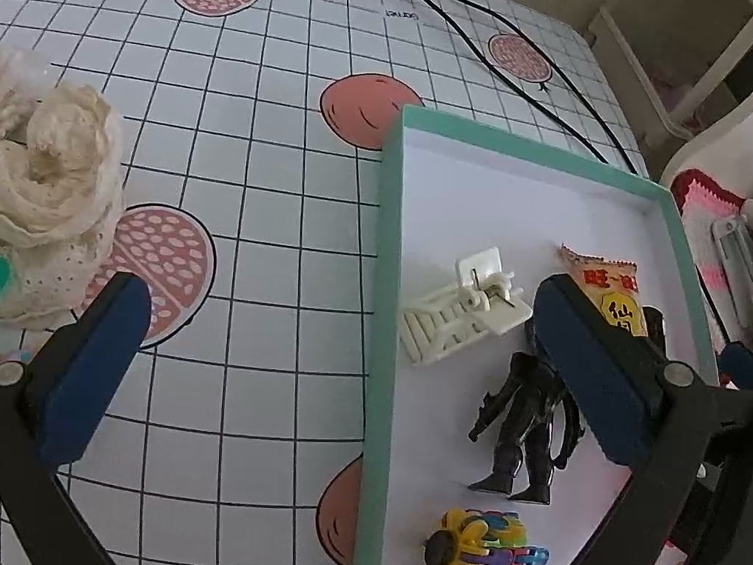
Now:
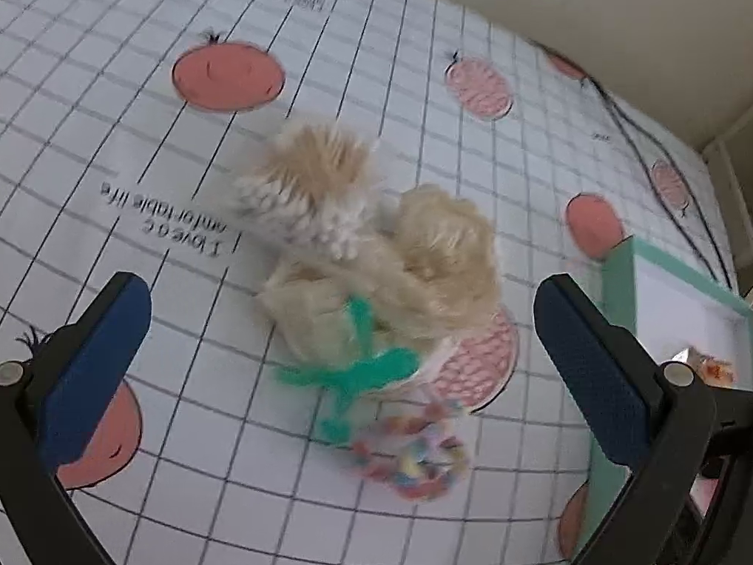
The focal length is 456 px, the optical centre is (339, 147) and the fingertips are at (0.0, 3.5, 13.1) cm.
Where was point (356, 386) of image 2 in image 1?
out of view
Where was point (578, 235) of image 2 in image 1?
[338, 121]
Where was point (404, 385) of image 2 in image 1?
[39, 308]
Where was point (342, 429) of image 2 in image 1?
out of view
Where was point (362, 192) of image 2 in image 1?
out of view
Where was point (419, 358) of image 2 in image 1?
[13, 266]
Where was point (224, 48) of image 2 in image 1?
out of view
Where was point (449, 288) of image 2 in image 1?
[62, 188]
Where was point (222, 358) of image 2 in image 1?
out of view
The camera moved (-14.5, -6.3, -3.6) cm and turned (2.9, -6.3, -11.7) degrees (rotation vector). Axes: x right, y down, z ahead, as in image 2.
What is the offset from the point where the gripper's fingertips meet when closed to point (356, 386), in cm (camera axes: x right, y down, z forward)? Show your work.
Same point in image 1: out of view, so can't triangulate
Estimated depth ≈ 17.2 cm
Right of the camera ≈ 0.7 cm
Down from the camera ≈ 10.0 cm
Offset = (right, down, depth) − fingertips = (0.7, 10.0, 17.2) − (0.0, 3.5, 13.1) = (0.7, 6.5, 4.1) cm
If I closed now, would that point be between the fingertips? no
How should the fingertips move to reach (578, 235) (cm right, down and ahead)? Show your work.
Same point in image 1: (338, 121)
Lens distortion: too large to triangulate
Estimated depth ≈ 29.8 cm
Right of the camera ≈ 17.5 cm
Down from the camera ≈ 6.4 cm
Offset = (right, down, depth) − fingertips = (17.5, 6.4, 29.8) − (0.0, 3.5, 13.1) = (17.5, 2.9, 16.7) cm
If I closed now, would that point be between the fingertips? no
